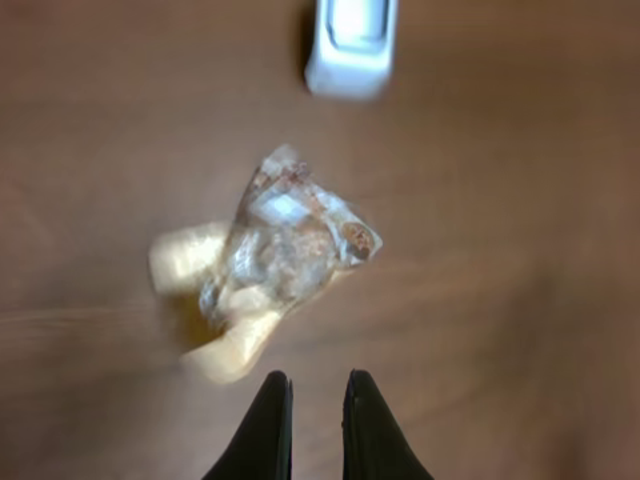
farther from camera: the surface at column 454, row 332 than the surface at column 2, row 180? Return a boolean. true
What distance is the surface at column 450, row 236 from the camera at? The estimated depth of the surface at column 450, row 236 from the camera is 22.0 inches.
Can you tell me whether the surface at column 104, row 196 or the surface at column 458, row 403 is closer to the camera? Looking at the surface at column 104, row 196 and the surface at column 458, row 403, the camera sits closer to the surface at column 104, row 196.
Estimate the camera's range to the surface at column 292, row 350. The depth of the surface at column 292, row 350 is 18.6 inches.
